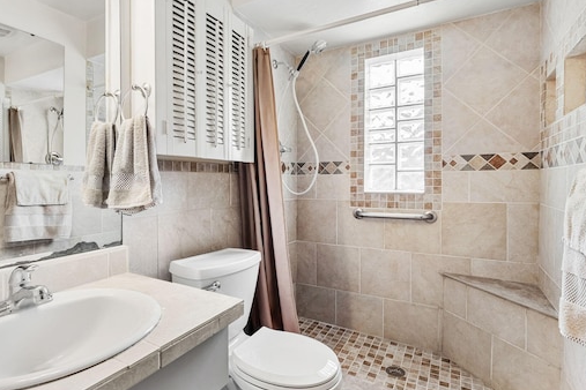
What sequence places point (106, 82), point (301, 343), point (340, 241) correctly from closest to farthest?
point (106, 82)
point (301, 343)
point (340, 241)

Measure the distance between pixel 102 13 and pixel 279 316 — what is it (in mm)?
1726

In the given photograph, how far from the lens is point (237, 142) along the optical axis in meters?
1.63

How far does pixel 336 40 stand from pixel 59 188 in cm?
189

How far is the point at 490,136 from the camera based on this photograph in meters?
1.94

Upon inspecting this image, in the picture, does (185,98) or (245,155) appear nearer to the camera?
(185,98)

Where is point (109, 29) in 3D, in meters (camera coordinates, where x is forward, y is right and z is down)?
(1.16, -0.71, -0.64)

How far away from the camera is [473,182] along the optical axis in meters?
1.98

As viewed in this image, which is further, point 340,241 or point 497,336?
point 340,241

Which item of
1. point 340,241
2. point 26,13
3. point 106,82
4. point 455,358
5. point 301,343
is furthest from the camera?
point 340,241

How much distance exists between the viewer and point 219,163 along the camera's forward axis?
177 cm

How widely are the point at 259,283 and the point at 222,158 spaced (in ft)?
2.41

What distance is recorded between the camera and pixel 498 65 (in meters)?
1.90

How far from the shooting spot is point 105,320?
2.99 feet

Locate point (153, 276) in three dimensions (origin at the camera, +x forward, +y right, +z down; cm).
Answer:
(139, -63, 36)

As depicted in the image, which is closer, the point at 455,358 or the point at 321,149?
the point at 455,358

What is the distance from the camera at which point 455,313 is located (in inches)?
77.5

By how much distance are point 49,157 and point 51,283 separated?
41cm

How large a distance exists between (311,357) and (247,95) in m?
1.30

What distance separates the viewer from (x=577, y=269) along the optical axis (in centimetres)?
83

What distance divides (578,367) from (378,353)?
98cm

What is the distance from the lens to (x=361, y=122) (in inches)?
88.5

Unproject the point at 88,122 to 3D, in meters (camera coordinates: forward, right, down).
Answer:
(1.12, -0.76, -0.27)
